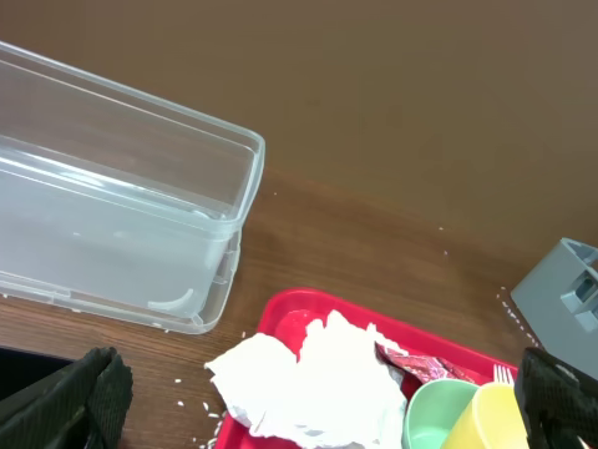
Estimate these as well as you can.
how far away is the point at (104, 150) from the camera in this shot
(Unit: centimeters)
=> About 43.0 cm.
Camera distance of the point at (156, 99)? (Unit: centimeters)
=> Approximately 40.4 cm.
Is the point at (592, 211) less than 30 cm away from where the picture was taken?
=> no
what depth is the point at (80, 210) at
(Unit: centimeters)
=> Maybe 25.8 cm.
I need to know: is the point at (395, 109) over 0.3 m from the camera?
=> yes
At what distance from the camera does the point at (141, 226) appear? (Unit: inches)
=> About 10.4 in.
